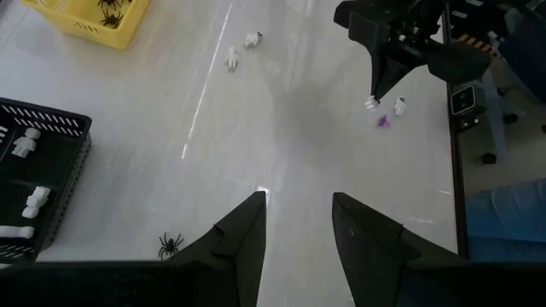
sideways move to the yellow basket at pixel (78, 20) (cm):
left: 25.0
shift to point the jaws at the black spider at pixel (171, 244) (cm):
left: 13.6 / down: 15.8
distance camera to the black basket at pixel (49, 169) (cm):
31.8
hand lateral shift for the black basket at pixel (49, 169) (cm):
left: 27.4
forward distance from the gripper tips along the gripper's axis to the yellow basket at pixel (78, 20) (cm):
27.1
the black spider at pixel (171, 244) depth estimate (cm):
33.2
